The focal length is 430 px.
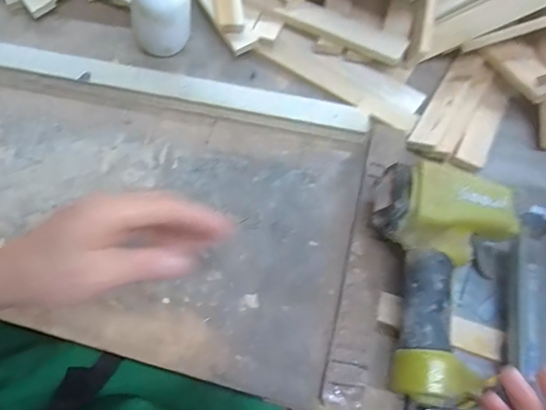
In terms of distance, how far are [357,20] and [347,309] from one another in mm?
320

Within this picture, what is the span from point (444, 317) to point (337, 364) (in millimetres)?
94

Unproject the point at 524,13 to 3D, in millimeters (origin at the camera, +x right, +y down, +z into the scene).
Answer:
(244, -184, 489)

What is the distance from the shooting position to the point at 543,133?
19.33 inches

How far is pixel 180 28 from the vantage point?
455 mm

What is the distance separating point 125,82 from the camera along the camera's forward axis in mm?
466

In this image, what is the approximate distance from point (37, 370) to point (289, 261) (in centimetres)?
30.2

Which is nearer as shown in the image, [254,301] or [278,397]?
[278,397]

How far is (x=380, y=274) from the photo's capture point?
406 mm

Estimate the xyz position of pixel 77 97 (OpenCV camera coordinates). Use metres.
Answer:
(-0.212, -0.113, 0.458)

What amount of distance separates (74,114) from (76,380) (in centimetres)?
29.1

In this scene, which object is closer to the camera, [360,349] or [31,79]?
[360,349]

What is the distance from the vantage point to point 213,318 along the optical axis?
38.3cm

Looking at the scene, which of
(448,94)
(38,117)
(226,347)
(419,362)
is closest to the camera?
(419,362)

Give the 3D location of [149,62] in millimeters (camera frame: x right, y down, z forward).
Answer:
(-142, -157, 493)

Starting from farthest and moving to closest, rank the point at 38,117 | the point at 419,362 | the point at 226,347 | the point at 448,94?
the point at 448,94, the point at 38,117, the point at 226,347, the point at 419,362

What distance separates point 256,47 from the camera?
0.495 m

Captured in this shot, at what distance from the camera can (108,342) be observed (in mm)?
365

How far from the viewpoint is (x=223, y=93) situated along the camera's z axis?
1.541 feet

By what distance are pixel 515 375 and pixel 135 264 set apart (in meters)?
0.264

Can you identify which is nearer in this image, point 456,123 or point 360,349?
point 360,349

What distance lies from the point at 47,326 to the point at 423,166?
356 millimetres

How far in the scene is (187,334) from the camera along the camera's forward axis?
0.373 metres
